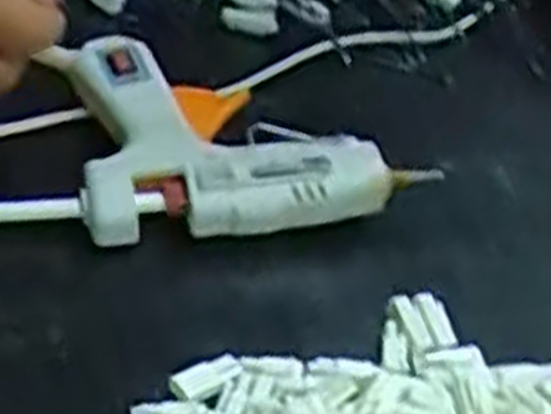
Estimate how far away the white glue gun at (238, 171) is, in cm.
47.3
